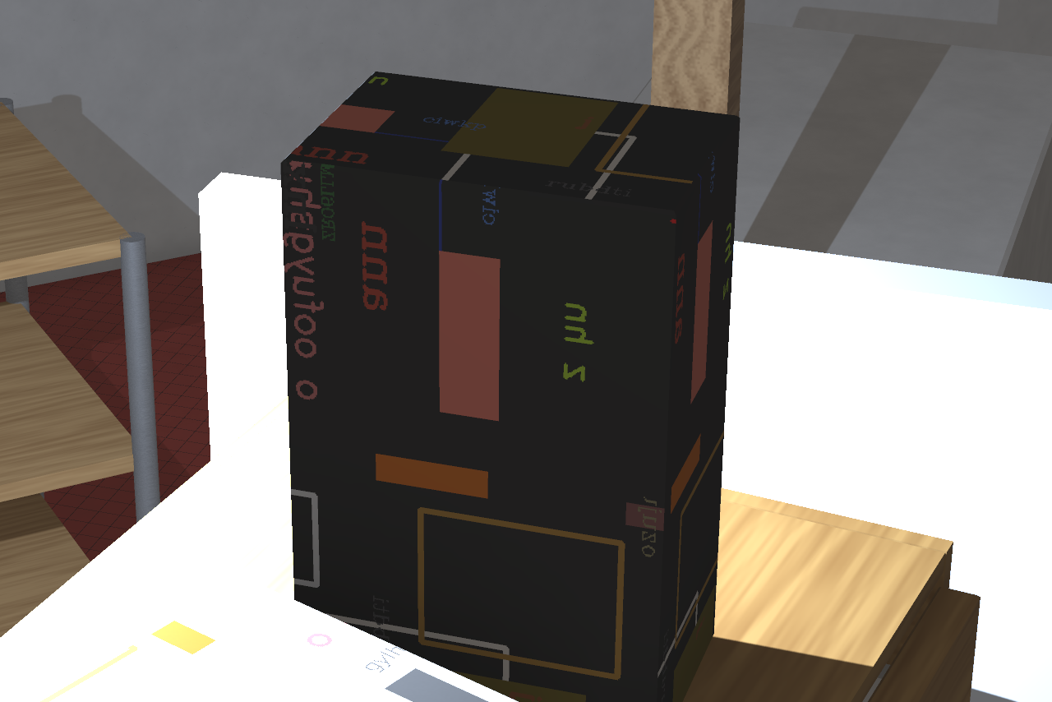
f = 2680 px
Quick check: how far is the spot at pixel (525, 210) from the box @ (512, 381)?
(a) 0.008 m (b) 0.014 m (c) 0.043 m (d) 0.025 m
(c)
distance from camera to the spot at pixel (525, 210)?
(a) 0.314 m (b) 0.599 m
(b)
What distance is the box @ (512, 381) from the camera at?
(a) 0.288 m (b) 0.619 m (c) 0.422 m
(b)
